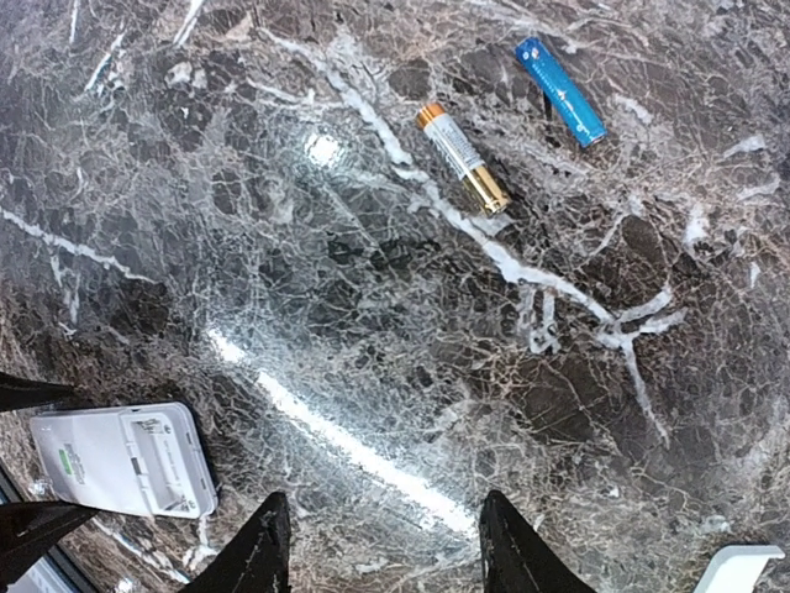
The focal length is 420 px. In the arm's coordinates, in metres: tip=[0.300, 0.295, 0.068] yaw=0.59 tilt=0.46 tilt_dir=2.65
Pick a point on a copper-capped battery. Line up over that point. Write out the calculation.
Copper-capped battery: at (435, 122)
Going straight down, the gripper lands at: (420, 435)
Offset right in the image ≈ 0.008 m
Offset up in the image ≈ 0.107 m
Image right, in the arm's axes = (cos(yaw), sin(yaw)) = (cos(0.59), sin(0.59)) = (0.831, 0.556)
Image up, in the arm's axes = (-sin(yaw), cos(yaw)) = (-0.556, 0.831)
Move = offset right × image right + offset up × image up = 0.008 × (0.831, 0.556) + 0.107 × (-0.556, 0.831) = (-0.053, 0.093) m
Target = tip + move = (0.300, 0.295) + (-0.053, 0.093) = (0.247, 0.388) m
Distance to move = √((-0.053)² + 0.093²) = 0.107 m
Lined up to begin with (within 0.02 m)? 0.107 ≥ 0.02, so no
